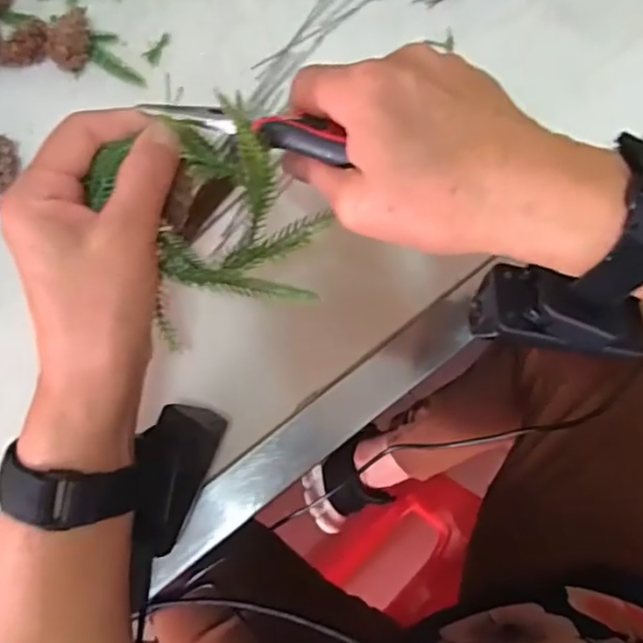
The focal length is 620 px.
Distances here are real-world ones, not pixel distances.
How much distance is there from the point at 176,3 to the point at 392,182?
0.25 metres

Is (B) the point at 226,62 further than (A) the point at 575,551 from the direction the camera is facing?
No

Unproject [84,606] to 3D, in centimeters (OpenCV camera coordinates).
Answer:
(-10.4, 12.4, 26.8)

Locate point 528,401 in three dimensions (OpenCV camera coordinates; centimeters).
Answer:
(20.8, 8.2, 64.0)

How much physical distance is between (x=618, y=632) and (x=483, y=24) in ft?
1.33

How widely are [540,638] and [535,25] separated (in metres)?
0.40

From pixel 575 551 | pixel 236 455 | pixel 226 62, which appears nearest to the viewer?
pixel 236 455

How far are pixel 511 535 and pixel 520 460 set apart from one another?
68 mm

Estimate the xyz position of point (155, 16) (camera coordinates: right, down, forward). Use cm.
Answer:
(-10.7, -19.5, 39.6)

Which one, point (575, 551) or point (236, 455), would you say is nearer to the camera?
point (236, 455)

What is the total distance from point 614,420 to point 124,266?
0.46 meters

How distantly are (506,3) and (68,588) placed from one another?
42.1 centimetres

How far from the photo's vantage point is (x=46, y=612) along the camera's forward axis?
0.26 m

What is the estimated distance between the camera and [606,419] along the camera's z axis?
55.5 centimetres

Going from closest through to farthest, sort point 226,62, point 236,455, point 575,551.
point 236,455 < point 226,62 < point 575,551

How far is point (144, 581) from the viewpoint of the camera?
0.32m

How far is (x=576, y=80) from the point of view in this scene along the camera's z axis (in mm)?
406

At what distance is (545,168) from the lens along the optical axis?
0.741 feet

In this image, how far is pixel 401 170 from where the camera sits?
0.763 ft

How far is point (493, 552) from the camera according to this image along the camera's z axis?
567 millimetres

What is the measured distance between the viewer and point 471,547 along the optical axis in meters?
0.57

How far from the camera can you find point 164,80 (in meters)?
0.39
